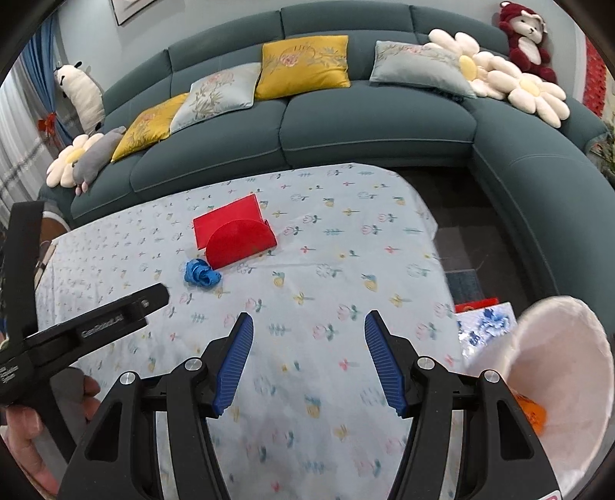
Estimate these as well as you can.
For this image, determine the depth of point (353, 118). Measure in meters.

I'd say 0.651 m.

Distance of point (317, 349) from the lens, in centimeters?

Roughly 20.6 cm from the viewpoint.

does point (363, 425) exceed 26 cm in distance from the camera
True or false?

False

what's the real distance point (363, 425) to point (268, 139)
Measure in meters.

approx 0.780 m

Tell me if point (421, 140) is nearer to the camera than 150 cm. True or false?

True

